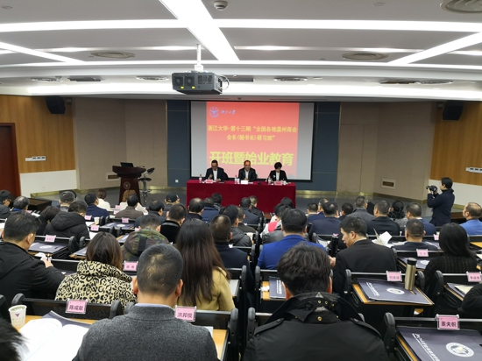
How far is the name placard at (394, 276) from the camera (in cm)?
251.0
